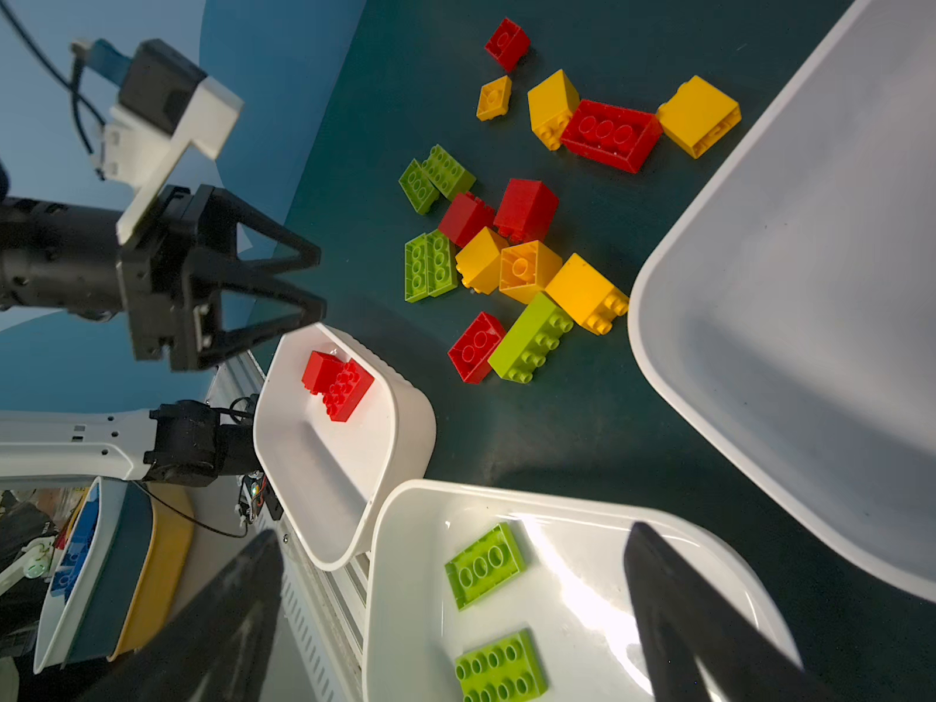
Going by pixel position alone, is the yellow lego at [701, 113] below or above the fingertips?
Above
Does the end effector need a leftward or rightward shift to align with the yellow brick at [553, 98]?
Right
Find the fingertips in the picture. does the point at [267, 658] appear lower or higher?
Lower
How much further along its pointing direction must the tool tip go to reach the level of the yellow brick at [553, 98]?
29.3 cm
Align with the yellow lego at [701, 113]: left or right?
Right
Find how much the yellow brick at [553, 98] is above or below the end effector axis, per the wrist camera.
9.6 cm up
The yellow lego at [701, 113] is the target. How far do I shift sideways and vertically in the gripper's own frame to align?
16.6 cm right, 8.6 cm up
